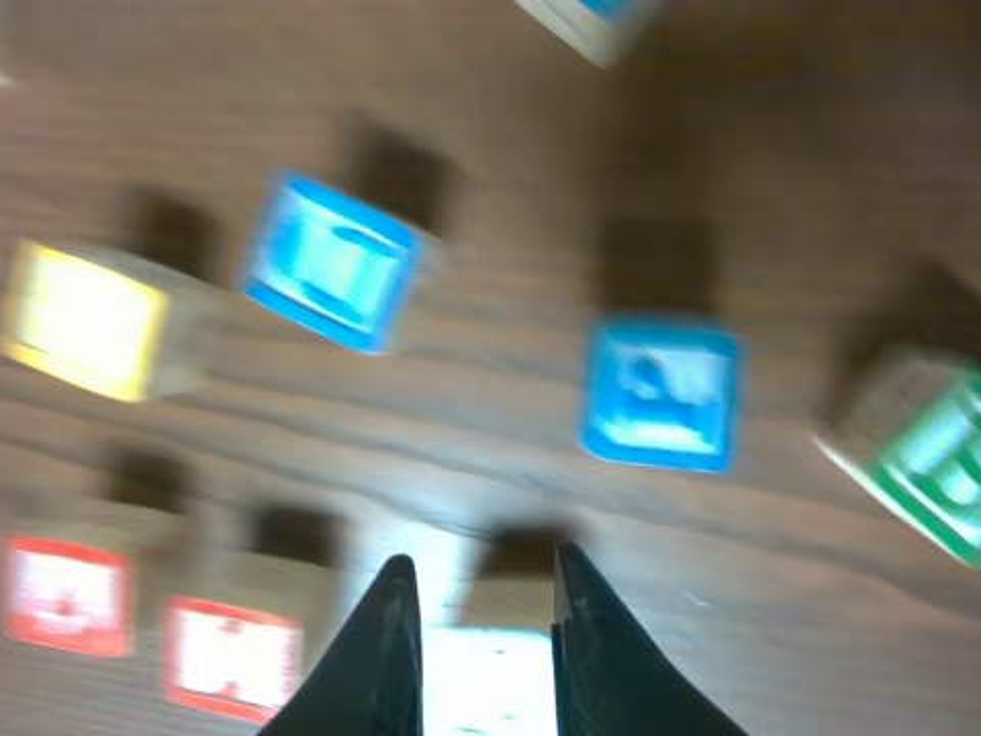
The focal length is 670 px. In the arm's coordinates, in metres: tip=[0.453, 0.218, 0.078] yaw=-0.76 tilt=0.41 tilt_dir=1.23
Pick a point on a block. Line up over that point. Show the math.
Block: pixel (939, 440)
Where the gripper would land: (523, 478)
Offset right in the image ≈ 0.085 m
Offset up in the image ≈ 0.019 m
Image right, in the arm's axes = (cos(yaw), sin(yaw)) = (cos(-0.76), sin(-0.76)) = (0.725, -0.689)
Image up, in the arm's axes = (-sin(yaw), cos(yaw)) = (0.689, 0.725)
Move = offset right × image right + offset up × image up = 0.085 × (0.725, -0.689) + 0.019 × (0.689, 0.725) = (0.075, -0.045) m
Target = tip + move = (0.453, 0.218) + (0.075, -0.045) = (0.528, 0.173) m
Distance to move = √(0.075² + (-0.045)²) = 0.087 m
Lined up to begin with (within 0.02 m)? 0.087 ≥ 0.02, so no
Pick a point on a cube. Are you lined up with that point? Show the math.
Cube: pixel (336, 252)
Where the gripper would land: (523, 478)
Offset right in the image ≈ -0.040 m
Offset up in the image ≈ 0.056 m
Image right, in the arm's axes = (cos(yaw), sin(yaw)) = (cos(-0.76), sin(-0.76)) = (0.725, -0.689)
Image up, in the arm's axes = (-sin(yaw), cos(yaw)) = (0.689, 0.725)
Move = offset right × image right + offset up × image up = -0.040 × (0.725, -0.689) + 0.056 × (0.689, 0.725) = (0.010, 0.068) m
Target = tip + move = (0.453, 0.218) + (0.010, 0.068) = (0.463, 0.286) m
Distance to move = √(0.010² + 0.068²) = 0.069 m
Lined up (within 0.02 m)? 0.069 ≥ 0.02, so no
